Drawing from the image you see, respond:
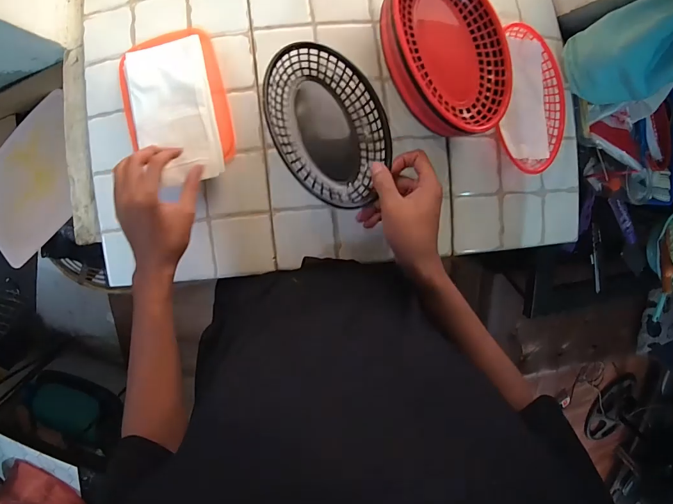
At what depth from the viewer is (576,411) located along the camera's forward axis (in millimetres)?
1843

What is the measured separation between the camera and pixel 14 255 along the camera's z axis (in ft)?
2.041

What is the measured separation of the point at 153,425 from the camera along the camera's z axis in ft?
1.205

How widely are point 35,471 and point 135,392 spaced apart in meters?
0.809

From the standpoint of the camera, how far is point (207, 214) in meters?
0.503

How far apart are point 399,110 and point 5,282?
1.808m

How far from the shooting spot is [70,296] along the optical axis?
54.29 inches

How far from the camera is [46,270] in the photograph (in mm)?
1348

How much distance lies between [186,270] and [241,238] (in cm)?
9.1

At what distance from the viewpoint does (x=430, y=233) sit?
1.363 feet

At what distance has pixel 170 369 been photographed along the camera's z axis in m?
0.401

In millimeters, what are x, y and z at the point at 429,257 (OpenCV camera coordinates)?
(100, 5, 415)

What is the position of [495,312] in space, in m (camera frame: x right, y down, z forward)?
(0.516, 0.190, 1.187)

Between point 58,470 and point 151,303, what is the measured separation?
841 mm

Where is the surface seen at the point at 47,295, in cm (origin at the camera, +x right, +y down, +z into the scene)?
(-123.6, 19.5, 136.1)

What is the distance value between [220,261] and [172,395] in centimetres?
19.5

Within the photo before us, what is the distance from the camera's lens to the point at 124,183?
0.374m
